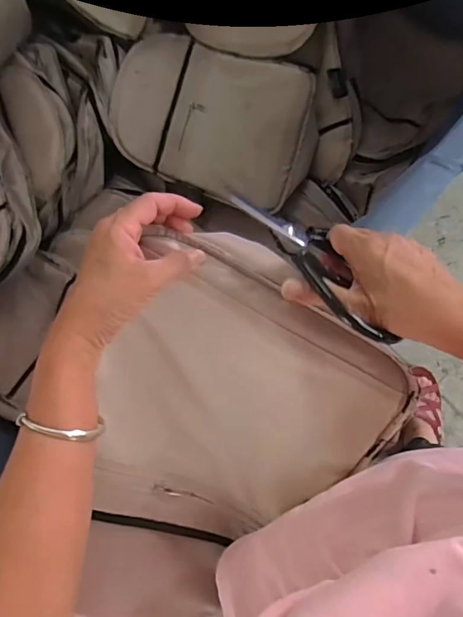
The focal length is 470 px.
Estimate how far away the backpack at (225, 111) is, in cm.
91.5
